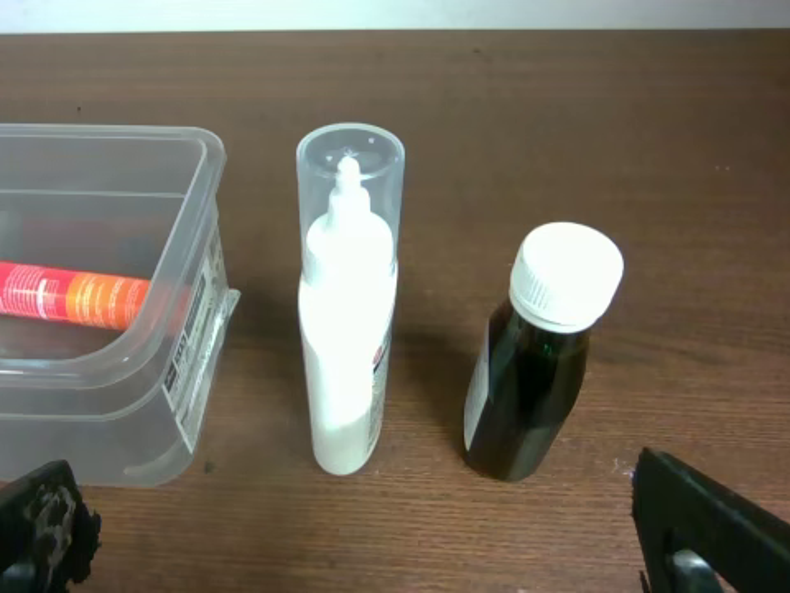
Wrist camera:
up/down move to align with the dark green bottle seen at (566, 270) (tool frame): Up by 13 millimetres
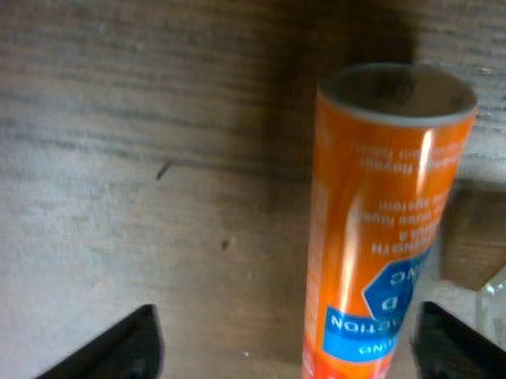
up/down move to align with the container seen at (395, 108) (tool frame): Up by 59 millimetres
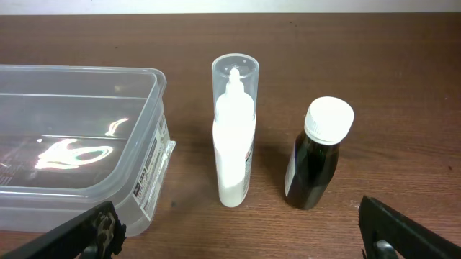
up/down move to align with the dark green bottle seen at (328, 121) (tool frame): Up by 12 millimetres
